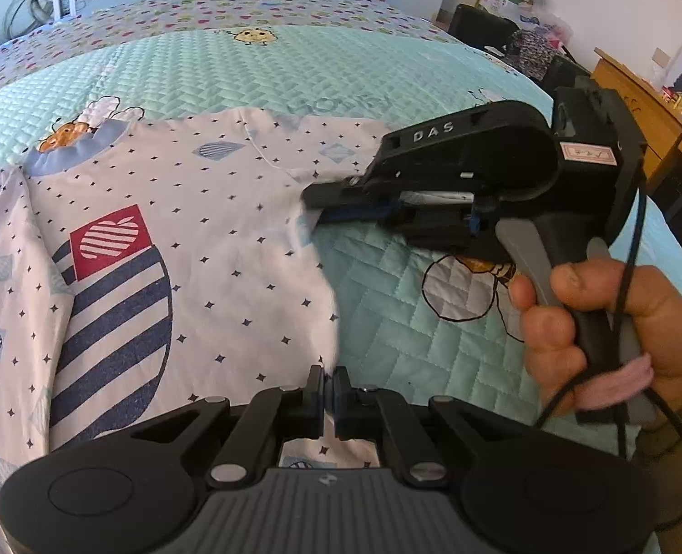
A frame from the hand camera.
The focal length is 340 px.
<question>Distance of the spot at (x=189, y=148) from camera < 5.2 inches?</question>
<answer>No</answer>
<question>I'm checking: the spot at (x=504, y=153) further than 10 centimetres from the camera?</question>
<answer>Yes</answer>
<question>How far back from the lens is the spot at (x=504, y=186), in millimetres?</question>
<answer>152 millimetres</answer>
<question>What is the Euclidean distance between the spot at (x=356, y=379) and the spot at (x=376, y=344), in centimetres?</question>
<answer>2.3 centimetres</answer>
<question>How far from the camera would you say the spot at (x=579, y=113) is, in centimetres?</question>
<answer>13.3 centimetres</answer>
